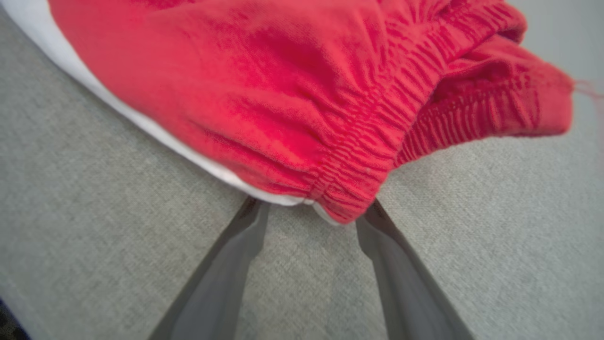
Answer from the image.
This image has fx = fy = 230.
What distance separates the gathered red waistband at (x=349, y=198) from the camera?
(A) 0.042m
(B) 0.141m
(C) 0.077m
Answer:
C
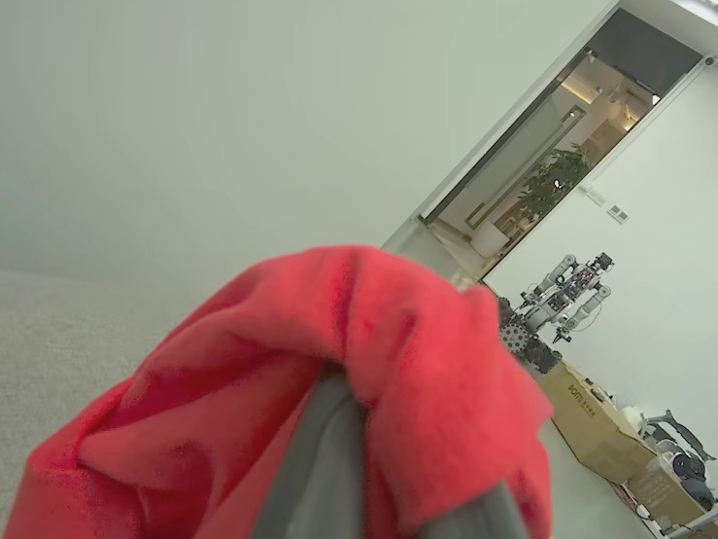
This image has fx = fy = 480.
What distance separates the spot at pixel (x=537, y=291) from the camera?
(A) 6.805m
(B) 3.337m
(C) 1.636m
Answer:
B
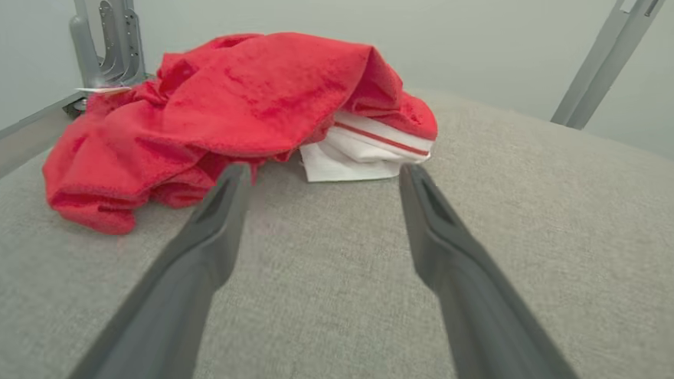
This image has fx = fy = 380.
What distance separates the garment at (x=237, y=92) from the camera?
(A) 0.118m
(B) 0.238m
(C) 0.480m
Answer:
B
